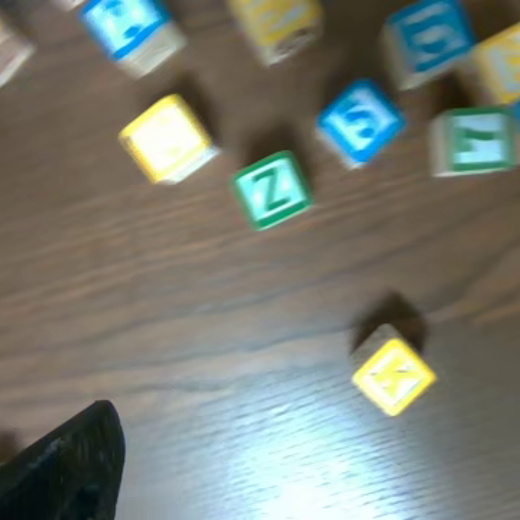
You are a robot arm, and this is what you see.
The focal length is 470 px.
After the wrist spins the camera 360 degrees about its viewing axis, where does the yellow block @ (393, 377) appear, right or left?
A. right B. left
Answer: A
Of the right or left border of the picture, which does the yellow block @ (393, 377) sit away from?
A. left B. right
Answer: A
